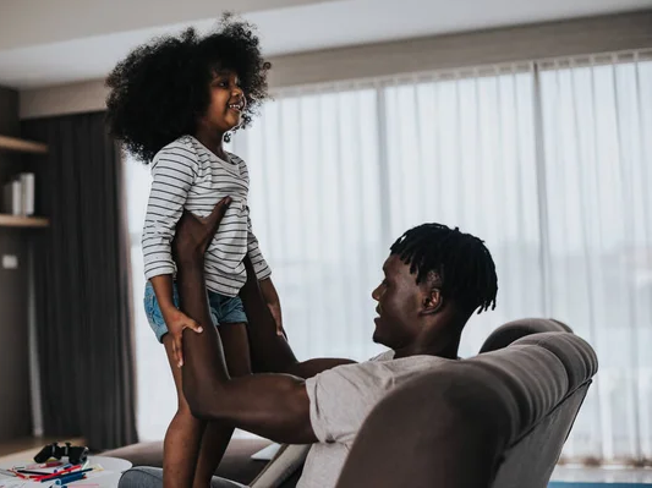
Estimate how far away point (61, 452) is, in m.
2.77
